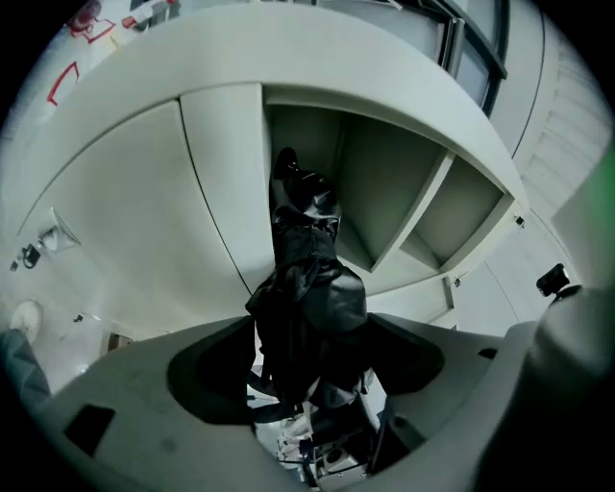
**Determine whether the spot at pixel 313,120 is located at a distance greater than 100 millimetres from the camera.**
Yep.

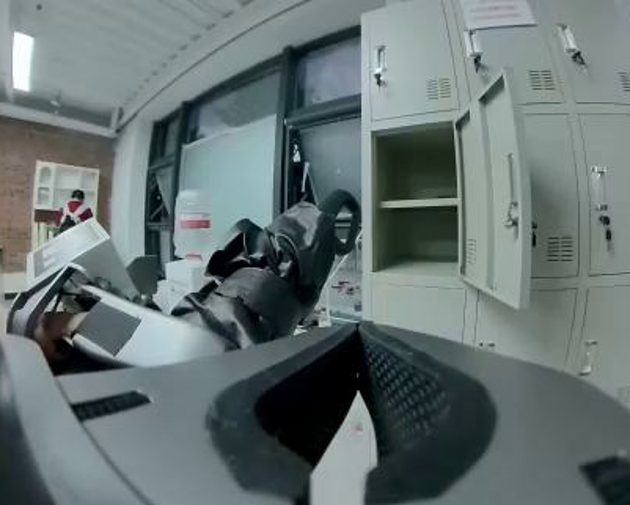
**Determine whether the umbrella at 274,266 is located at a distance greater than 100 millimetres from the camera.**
Yep.

